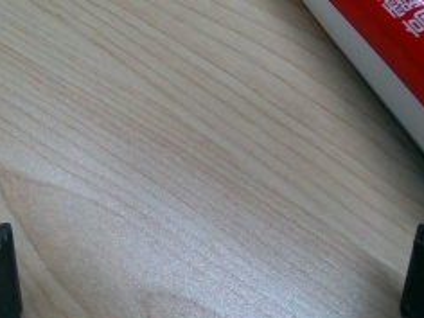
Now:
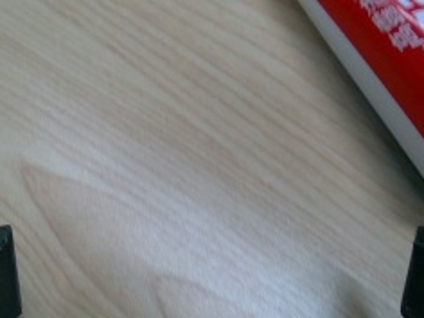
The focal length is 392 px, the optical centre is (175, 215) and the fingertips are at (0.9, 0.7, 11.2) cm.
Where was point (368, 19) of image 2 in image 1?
[378, 6]
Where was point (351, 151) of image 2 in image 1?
[362, 151]
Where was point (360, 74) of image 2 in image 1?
[369, 67]
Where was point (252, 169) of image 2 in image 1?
[254, 172]
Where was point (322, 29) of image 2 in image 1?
[325, 21]
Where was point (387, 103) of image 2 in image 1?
[401, 96]
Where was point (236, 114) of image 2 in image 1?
[235, 112]
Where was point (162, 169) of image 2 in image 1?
[154, 173]
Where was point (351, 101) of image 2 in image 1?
[359, 98]
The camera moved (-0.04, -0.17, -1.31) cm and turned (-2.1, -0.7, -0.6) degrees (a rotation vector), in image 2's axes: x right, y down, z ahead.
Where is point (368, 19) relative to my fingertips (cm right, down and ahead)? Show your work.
In image 1: (378, 6)
Lens distortion: small
Corrected for the turn = (378, 6) rotated by (2.1, 0.7, 0.6) degrees = (391, -12)
Disparity in y = -12 − 19 = -31 px
Pixels from centre = -12 − 215 = -227 px
Depth = (focal length × move down − pixels from centre × move ahead) ÷ disparity = (392 × (-0.17) − (-227) × (-1.31)) ÷ (-31) = (-66.64 − 297.37) ÷ (-31) = -364.01 ÷ (-31) = 11.7 cm
Right of the camera = (x − centre x) × depth ÷ focal length = (368 − 175) × 11.7 ÷ 392 = 5.8 cm
Down from the camera = (y − centre y) × depth ÷ focal length = (19 − 215) × 11.7 ÷ 392 = -5.8 cm
Offset = (right, down, depth) − fingertips = (5.8, -5.8, 11.7) − (0.9, 0.7, 11.2) = (4.9, -6.5, 0.5) cm
Would the fingertips close on that exact spot? no
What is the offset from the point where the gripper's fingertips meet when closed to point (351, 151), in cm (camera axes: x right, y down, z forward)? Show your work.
In image 1: (362, 151)
Lens distortion: small
Corrected for the turn = (362, 151) rotated by (2.1, 0.7, 0.6) degrees = (370, 138)
Disparity in x = 370 − 351 = 19 px
Pixels from centre = 370 − 175 = 195 px
Depth = (focal length × move right − pixels from centre × move ahead) ÷ disparity = (392 × (-0.04) − 195 × (-1.31)) ÷ 19 = (-15.68 − (-255.45)) ÷ 19 = 239.77 ÷ 19 = 12.6 cm
Right of the camera = (x − centre x) × depth ÷ focal length = (351 − 175) × 12.6 ÷ 392 = 5.7 cm
Down from the camera = (y − centre y) × depth ÷ focal length = (151 − 215) × 12.6 ÷ 392 = -2.1 cm
Offset = (right, down, depth) − fingertips = (5.7, -2.1, 12.6) − (0.9, 0.7, 11.2) = (4.8, -2.8, 1.4) cm
Would the fingertips close on that exact spot? no
